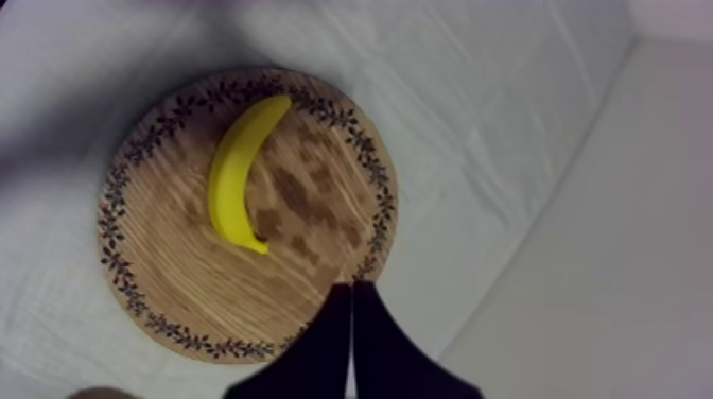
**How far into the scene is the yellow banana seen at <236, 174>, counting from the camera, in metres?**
0.32 metres

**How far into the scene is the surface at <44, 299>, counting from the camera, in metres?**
0.29 metres

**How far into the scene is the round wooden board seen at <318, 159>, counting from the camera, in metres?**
0.39 metres

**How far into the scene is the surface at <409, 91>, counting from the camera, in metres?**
0.42 metres

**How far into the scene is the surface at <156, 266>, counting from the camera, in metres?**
0.34 metres

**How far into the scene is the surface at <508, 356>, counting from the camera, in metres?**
0.54 metres

